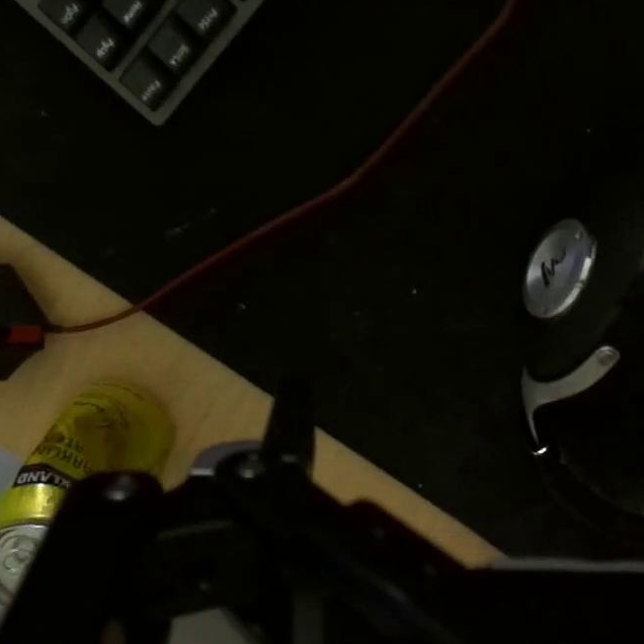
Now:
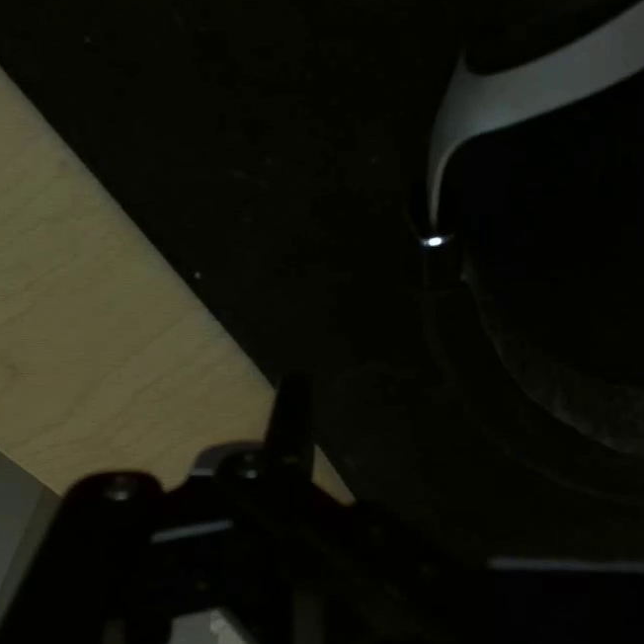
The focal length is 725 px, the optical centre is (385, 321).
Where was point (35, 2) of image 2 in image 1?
[318, 382]
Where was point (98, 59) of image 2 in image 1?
[350, 396]
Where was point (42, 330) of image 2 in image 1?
hidden
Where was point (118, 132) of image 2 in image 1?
[366, 424]
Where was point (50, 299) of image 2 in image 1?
hidden
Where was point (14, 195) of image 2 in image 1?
[320, 468]
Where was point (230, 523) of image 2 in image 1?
on the gripper
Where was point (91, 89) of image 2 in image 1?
[350, 409]
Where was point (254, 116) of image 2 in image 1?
[430, 396]
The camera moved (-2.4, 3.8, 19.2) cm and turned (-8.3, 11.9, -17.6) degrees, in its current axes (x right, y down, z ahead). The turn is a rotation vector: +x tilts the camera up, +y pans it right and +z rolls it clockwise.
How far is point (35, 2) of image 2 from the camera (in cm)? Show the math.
In image 1: (318, 382)
Lens distortion: small
With the camera's turn undone = (318, 382) rotated by (8.3, -11.9, 17.6) degrees = (163, 230)
Parallax in y = 230 − 2 = 228 px
Pixels from centre = 230 − 321 = -91 px
Depth = (focal length × move down − pixels from centre × move ahead) ÷ parallax = (725 × 3.8 − (-91) × 19.2) ÷ 228 = (2755 − (-1747.2)) ÷ 228 = 4502.2 ÷ 228 = 19.7 cm
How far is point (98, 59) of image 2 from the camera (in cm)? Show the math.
In image 1: (350, 396)
Lens distortion: small
With the camera's turn undone = (350, 396) rotated by (8.3, -11.9, 17.6) degrees = (192, 255)
Parallax in y = 255 − 59 = 196 px
Pixels from centre = 255 − 321 = -66 px
Depth = (focal length × move down − pixels from centre × move ahead) ÷ parallax = (725 × 3.8 − (-66) × 19.2) ÷ 196 = (2755 − (-1267.2)) ÷ 196 = 4022.2 ÷ 196 = 20.5 cm
